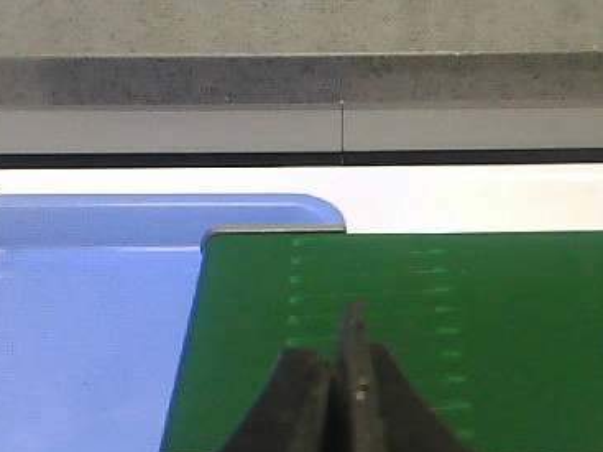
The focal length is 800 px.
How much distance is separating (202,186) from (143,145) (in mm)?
61

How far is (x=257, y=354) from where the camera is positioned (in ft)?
1.236

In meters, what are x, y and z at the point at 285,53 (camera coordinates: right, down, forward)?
(-0.012, -0.123, 0.571)

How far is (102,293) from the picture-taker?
514mm

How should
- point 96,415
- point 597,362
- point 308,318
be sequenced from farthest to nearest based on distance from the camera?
point 96,415 > point 308,318 > point 597,362

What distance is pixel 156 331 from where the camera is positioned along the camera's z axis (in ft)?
1.582

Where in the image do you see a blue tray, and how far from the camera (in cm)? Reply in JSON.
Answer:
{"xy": [2, 398], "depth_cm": 44.8}

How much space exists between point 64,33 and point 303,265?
0.982ft

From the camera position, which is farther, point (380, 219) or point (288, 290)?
point (380, 219)

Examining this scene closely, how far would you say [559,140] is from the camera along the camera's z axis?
2.010 ft

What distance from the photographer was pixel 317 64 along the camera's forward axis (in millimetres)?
573

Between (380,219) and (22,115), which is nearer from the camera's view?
(380,219)

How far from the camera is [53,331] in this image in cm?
48.9

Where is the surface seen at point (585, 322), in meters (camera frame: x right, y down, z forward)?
(0.136, 0.046, 0.382)

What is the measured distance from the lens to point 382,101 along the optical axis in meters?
0.592

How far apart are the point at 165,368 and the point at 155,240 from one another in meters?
0.114

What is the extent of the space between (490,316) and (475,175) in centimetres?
23.7

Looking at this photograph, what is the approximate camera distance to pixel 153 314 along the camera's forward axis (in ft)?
1.621
